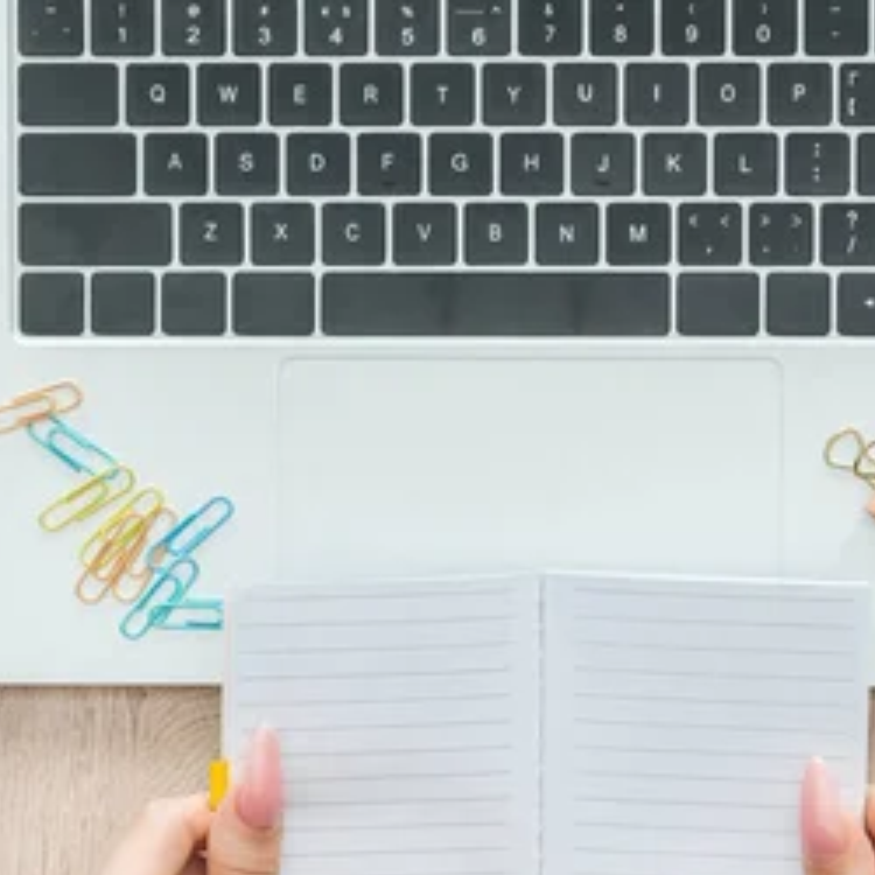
Question: Actual length of the keyboard key near (498,302), please. [mm] Tell me briefly.
Answer: 91 millimeters, roughly.

Question: In the actual world, the blank lined page near (687,820) is how far from the open notebook near (547,820) (mm)? Tell me briefly.
Answer: Estimated: 37 millimeters.

